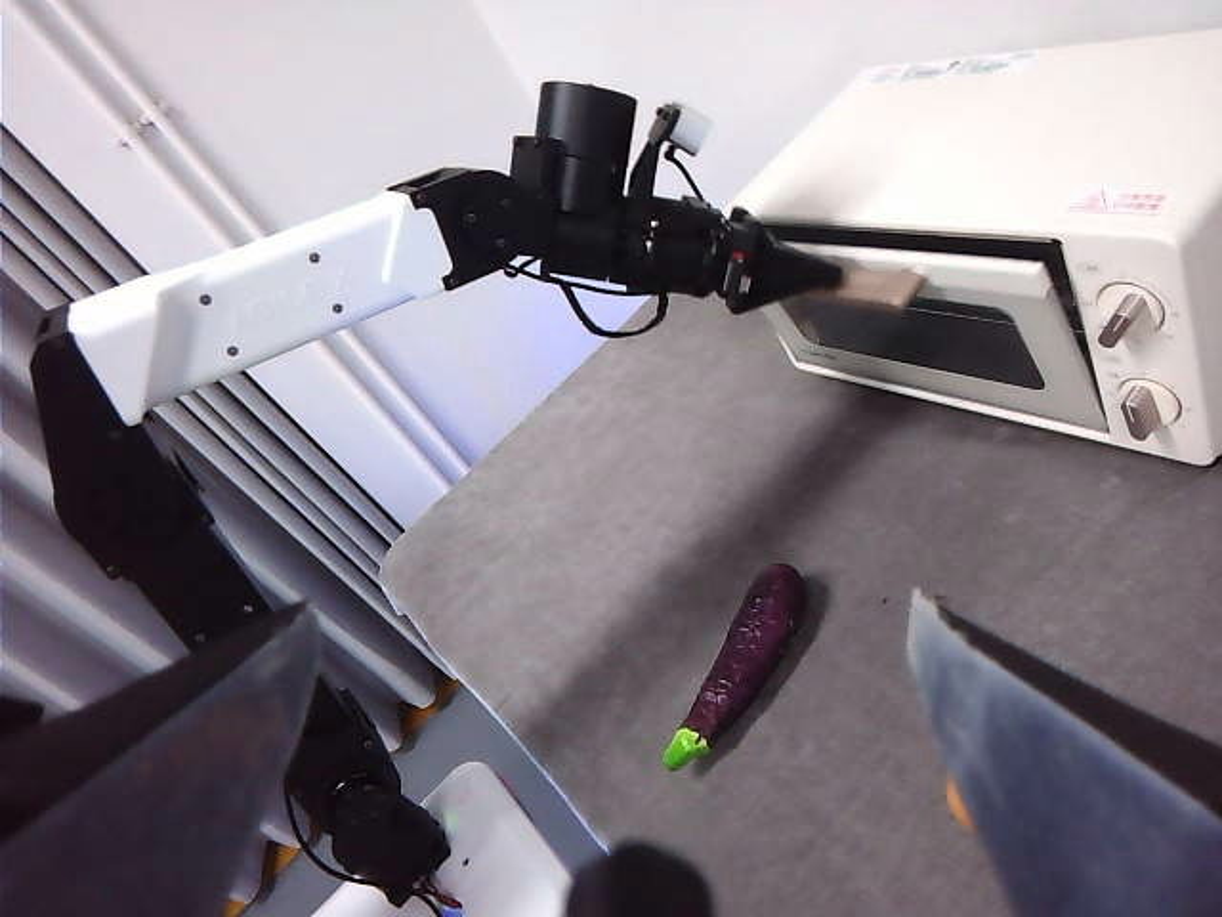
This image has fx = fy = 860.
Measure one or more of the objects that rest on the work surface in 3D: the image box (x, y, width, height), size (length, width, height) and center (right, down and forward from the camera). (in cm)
purple eggplant: [663, 564, 143, 206]; [16.1, 3.3, 3.8]; [9.5, 15.2, 60.7] cm

